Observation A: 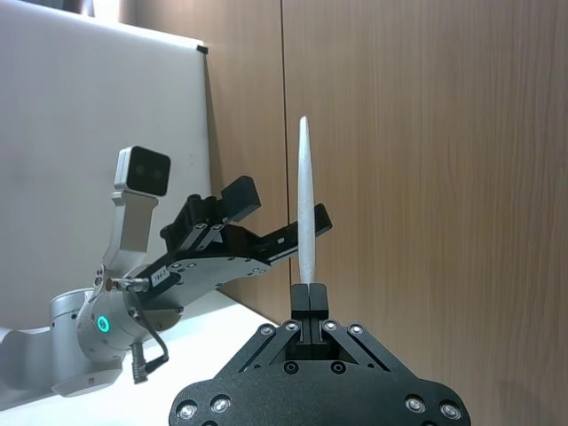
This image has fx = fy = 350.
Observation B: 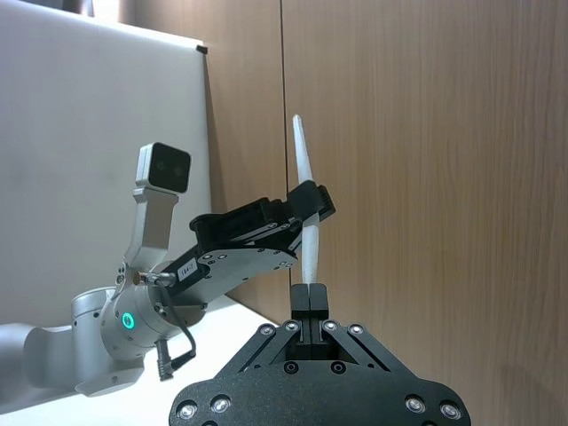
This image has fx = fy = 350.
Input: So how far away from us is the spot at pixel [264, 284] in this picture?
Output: Roughly 31.3 inches.
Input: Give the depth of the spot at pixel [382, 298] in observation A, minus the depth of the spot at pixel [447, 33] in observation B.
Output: 4.7 inches.
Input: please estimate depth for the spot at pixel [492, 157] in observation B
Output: Roughly 15.0 inches.
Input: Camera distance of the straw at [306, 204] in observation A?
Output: Roughly 6.8 inches.
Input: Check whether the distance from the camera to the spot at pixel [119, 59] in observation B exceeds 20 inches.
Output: Yep.
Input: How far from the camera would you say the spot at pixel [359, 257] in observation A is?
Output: Roughly 21.9 inches.
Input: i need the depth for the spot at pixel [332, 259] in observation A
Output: Roughly 23.9 inches.
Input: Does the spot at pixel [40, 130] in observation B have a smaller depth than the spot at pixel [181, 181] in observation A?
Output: Yep.
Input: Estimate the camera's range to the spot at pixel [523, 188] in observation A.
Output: Roughly 14.2 inches.
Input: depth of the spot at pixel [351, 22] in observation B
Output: Roughly 20.5 inches.
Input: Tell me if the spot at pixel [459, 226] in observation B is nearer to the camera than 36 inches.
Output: Yep.
